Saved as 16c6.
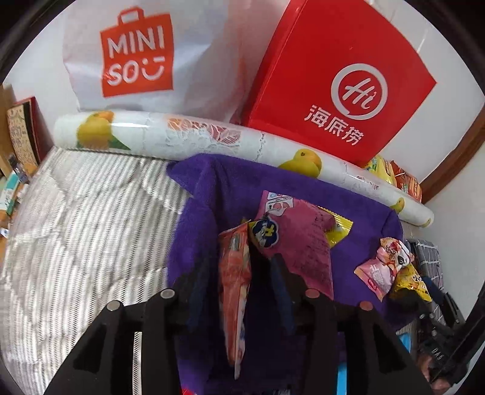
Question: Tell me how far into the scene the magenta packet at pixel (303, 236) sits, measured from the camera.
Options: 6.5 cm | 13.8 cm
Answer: 13.8 cm

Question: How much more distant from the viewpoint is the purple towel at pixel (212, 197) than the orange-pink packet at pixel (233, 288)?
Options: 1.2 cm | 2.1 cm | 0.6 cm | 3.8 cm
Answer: 3.8 cm

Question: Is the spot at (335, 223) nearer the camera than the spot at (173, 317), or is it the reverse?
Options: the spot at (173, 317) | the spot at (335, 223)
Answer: the spot at (173, 317)

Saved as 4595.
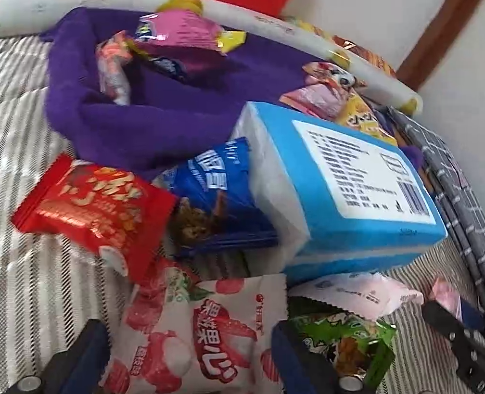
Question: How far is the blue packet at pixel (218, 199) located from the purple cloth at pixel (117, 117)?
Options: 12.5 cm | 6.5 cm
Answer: 6.5 cm

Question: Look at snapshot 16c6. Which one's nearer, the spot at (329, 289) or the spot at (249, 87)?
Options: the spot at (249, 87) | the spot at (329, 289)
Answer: the spot at (329, 289)

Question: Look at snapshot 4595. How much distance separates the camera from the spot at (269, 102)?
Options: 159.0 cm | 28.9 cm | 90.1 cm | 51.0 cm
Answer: 28.9 cm

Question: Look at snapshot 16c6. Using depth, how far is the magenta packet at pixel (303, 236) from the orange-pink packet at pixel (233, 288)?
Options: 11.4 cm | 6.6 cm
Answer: 6.6 cm

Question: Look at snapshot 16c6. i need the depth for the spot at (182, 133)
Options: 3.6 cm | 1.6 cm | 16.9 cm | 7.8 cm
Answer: 16.9 cm

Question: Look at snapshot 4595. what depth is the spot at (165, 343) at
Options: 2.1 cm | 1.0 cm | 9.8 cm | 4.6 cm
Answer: 9.8 cm

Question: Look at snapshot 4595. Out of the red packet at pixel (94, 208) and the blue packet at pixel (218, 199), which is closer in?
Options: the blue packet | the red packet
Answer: the red packet

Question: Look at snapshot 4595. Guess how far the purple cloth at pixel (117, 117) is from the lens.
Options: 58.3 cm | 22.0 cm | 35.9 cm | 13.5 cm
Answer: 13.5 cm

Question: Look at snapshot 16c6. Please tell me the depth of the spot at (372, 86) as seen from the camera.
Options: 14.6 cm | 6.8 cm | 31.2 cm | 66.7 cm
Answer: 14.6 cm

